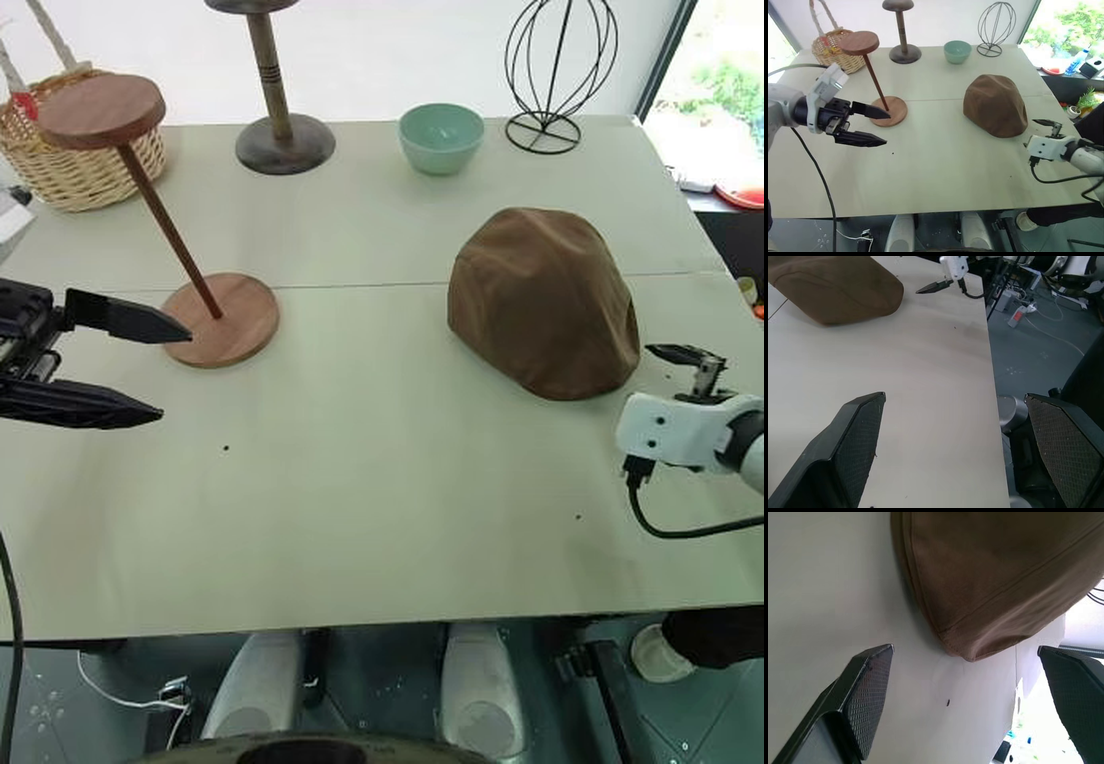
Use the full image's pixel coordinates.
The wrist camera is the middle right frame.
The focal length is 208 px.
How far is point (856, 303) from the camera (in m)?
0.353
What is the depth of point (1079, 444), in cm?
6.6
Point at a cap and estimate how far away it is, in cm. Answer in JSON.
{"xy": [831, 288], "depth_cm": 32.1}
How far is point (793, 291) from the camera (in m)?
0.307
